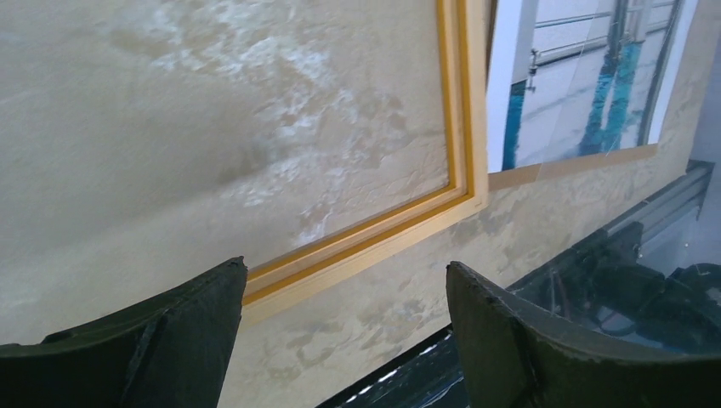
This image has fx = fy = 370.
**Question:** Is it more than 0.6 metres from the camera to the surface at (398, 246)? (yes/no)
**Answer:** no

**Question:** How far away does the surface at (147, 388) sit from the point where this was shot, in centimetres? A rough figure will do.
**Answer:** About 8 centimetres.

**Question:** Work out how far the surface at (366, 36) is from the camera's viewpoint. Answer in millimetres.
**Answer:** 207 millimetres, roughly.

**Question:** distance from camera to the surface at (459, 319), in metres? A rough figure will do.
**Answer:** Its depth is about 0.13 metres.

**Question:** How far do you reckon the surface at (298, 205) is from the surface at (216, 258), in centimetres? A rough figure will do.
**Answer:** roughly 5 centimetres

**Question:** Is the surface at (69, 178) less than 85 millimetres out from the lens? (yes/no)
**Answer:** no

